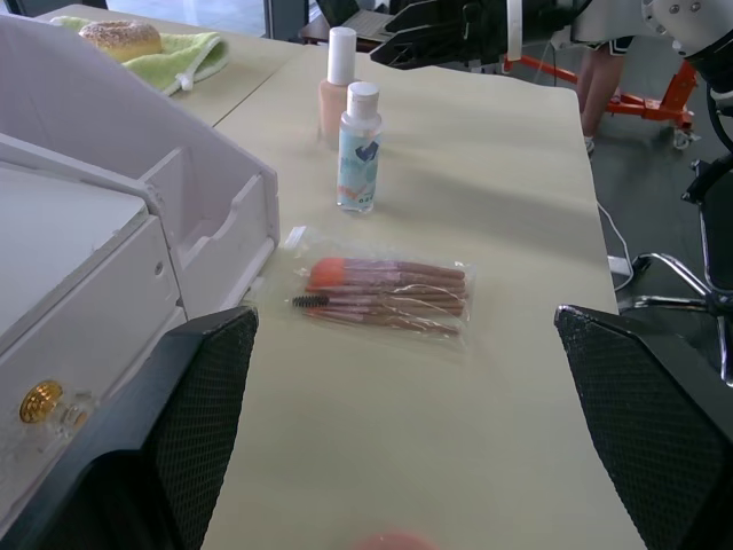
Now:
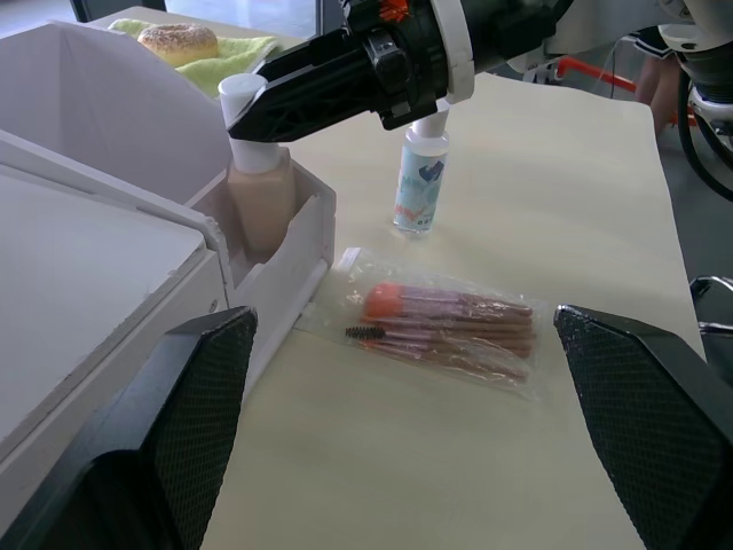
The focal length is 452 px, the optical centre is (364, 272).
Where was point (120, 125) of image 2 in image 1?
[63, 114]
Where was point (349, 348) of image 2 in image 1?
[297, 316]
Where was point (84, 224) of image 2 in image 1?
[30, 195]
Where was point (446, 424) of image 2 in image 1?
[386, 376]
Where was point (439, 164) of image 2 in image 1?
[373, 144]
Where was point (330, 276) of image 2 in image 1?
[277, 254]
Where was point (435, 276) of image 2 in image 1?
[376, 249]
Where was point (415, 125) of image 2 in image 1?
[349, 109]
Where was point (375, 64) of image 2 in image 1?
moved
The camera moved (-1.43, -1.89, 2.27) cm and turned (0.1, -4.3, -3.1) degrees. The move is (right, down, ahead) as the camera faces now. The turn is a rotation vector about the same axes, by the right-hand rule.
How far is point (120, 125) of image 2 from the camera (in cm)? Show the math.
Match in image 1: (63, 114)
Lens distortion: small
Without the rotation = (63, 114) rotated by (-0.1, 4.3, 3.1) degrees = (118, 107)
Shift in y = 107 - 125 = -18 px
Pixels from centre = 107 - 272 = -165 px
Depth = (focal length · move down - pixels from centre · move ahead) / shift = (452 · (-1.89) - (-165) · 2.27) / (-18) = (-854.28 - (-374.55)) / (-18) = -479.73 / (-18) = 26.7 cm
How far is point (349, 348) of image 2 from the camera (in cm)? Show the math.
Match in image 1: (297, 316)
Lens distortion: small
Without the rotation = (297, 316) rotated by (-0.1, 4.3, 3.1) degrees = (329, 314)
Shift in y = 314 - 348 = -34 px
Pixels from centre = 314 - 272 = 42 px
Depth = (focal length · move down - pixels from centre · move ahead) / shift = (452 · (-1.89) - 42 · 2.27) / (-34) = (-854.28 - 95.34) / (-34) = -949.62 / (-34) = 27.9 cm
